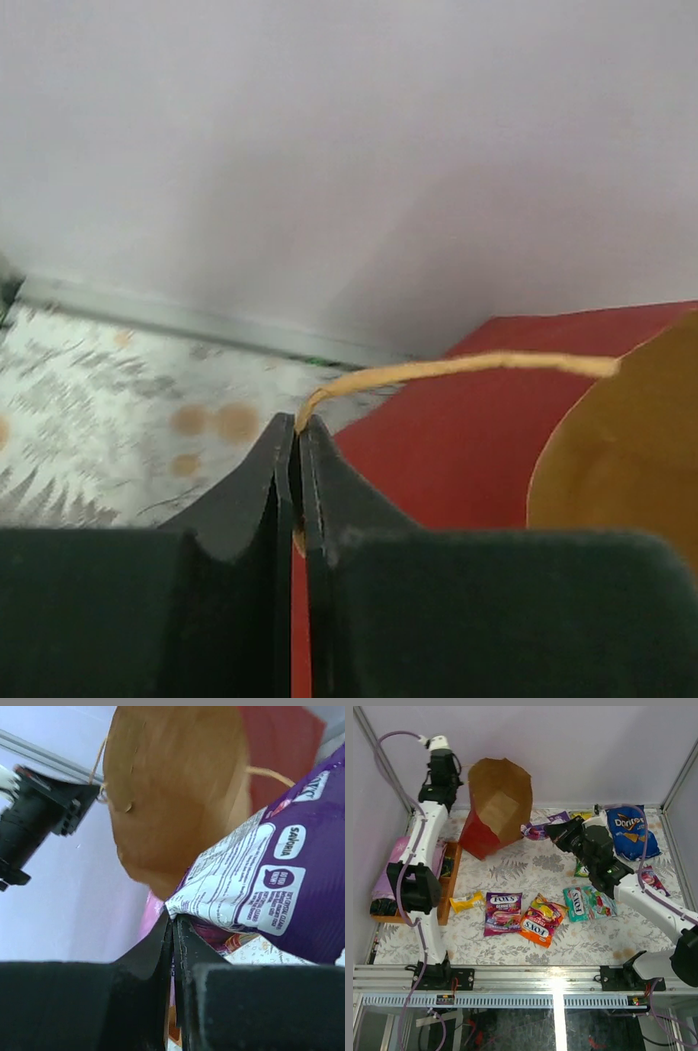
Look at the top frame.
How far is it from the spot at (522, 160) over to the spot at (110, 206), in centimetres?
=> Going straight from the spot at (522, 160) to the spot at (110, 206) covers 27.8 centimetres.
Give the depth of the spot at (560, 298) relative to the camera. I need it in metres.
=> The camera is separated from the spot at (560, 298) by 0.399 metres.
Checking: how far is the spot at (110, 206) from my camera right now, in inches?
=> Measured from the camera, the spot at (110, 206) is 15.5 inches away.
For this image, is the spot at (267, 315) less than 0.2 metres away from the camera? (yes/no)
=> no
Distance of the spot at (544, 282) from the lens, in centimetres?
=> The range from the camera to the spot at (544, 282) is 38.5 centimetres.
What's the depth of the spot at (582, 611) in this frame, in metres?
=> The range from the camera to the spot at (582, 611) is 0.033 metres.
